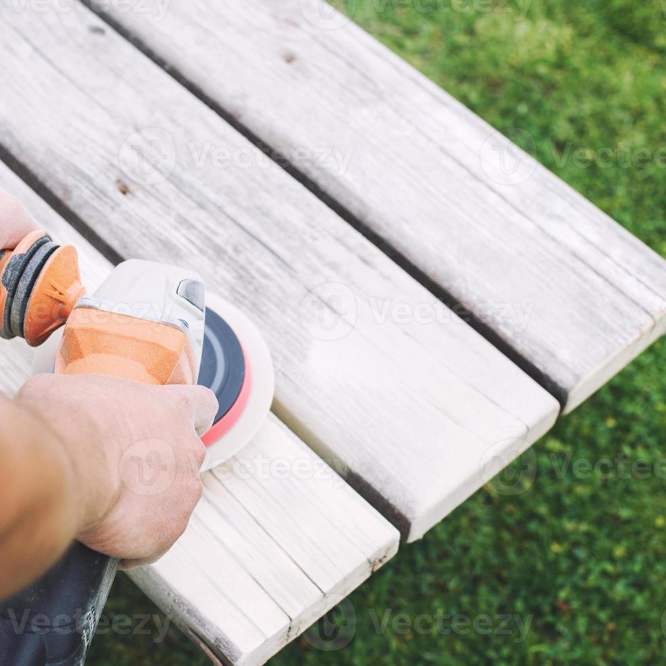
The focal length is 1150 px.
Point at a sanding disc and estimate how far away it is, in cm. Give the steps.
Position in the image: (219, 374)
Edge pixels: (51, 336), (273, 391)
Span in pixels = sqrt((273 - 51)**2 + (391 - 336)**2) = 229 px
True span ~ 14.5 cm
Distance from the camera = focal length * true span / span in pixels = 1150 * 14.5 / 229 = 72.8 cm
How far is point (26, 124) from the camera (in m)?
0.831
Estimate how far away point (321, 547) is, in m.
0.710
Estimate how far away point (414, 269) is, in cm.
79.1
